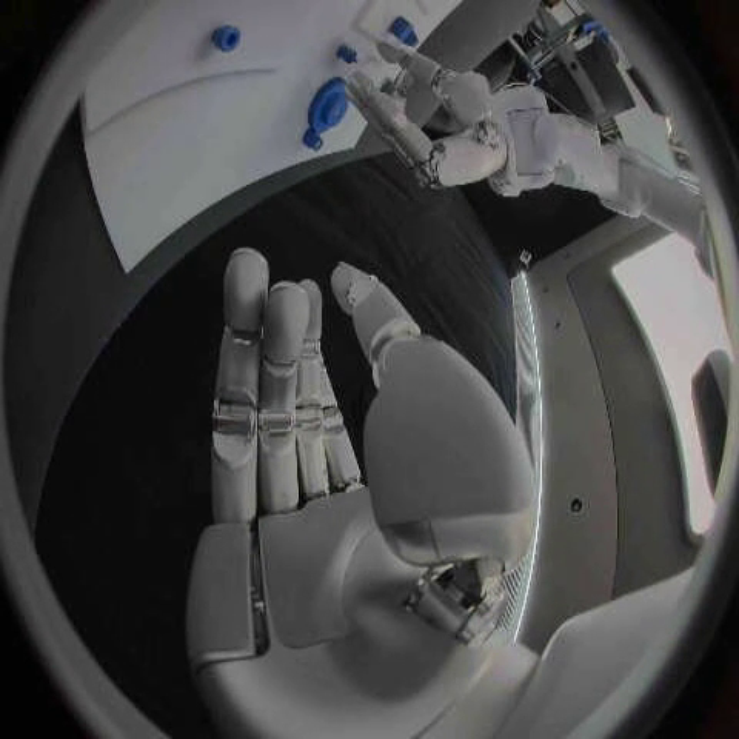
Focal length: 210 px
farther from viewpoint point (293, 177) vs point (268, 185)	point (293, 177)
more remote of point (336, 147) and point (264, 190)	point (336, 147)
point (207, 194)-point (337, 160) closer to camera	point (207, 194)
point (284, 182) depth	0.245 metres
